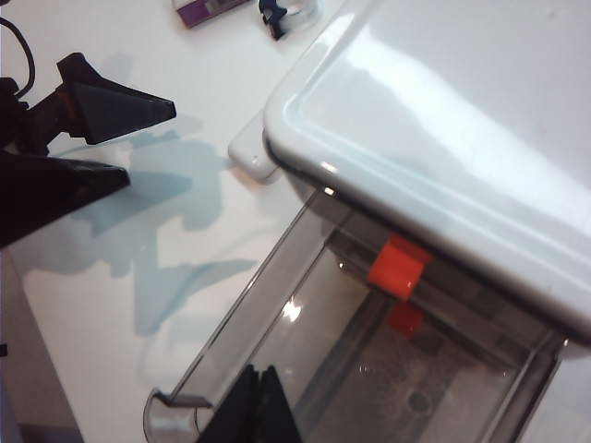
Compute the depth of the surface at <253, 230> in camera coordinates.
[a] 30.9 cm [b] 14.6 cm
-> [a] 30.9 cm
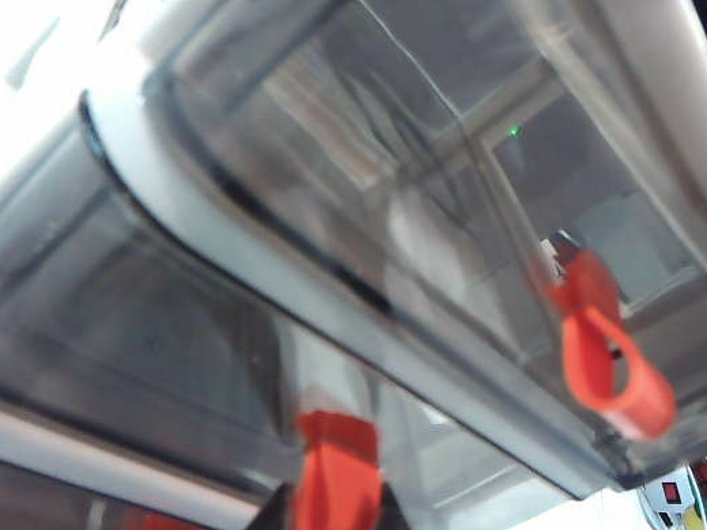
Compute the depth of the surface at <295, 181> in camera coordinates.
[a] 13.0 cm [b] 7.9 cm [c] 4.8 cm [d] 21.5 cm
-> [b] 7.9 cm
